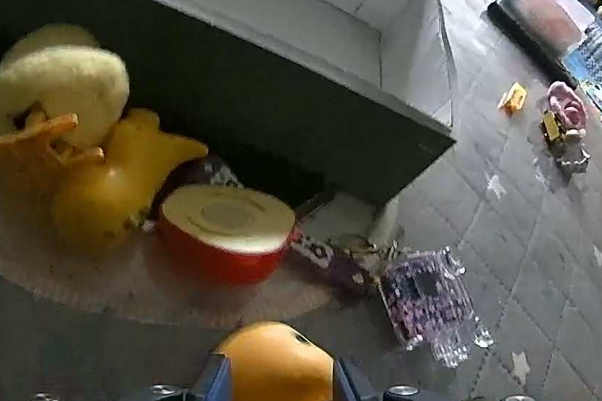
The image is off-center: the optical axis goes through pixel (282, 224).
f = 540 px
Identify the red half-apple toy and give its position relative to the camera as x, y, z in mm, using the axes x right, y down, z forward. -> (-20, -2, 216)
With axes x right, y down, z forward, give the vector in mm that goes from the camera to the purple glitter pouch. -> (74, 32, 265)
